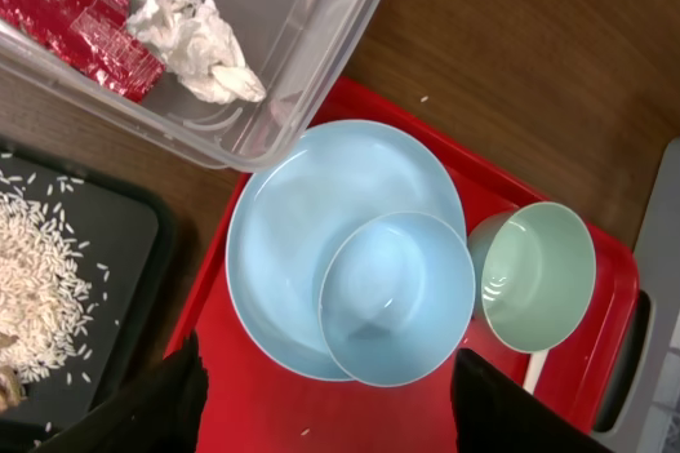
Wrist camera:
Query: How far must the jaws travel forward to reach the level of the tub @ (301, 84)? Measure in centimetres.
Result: Close to 15.1 centimetres.
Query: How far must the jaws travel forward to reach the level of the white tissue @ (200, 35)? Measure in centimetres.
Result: Close to 17.7 centimetres.
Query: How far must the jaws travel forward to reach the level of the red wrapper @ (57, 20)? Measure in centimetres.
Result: Close to 17.0 centimetres.
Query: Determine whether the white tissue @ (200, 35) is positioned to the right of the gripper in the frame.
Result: nope
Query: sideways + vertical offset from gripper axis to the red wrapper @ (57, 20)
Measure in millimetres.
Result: The alignment correction needed for the red wrapper @ (57, 20) in the tool frame is 141 millimetres to the left and 72 millimetres up.
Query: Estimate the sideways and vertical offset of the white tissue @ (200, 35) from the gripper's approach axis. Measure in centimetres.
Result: Go 6.9 centimetres to the left and 6.4 centimetres up.
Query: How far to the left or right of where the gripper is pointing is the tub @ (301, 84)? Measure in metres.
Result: That's 0.013 metres to the left.
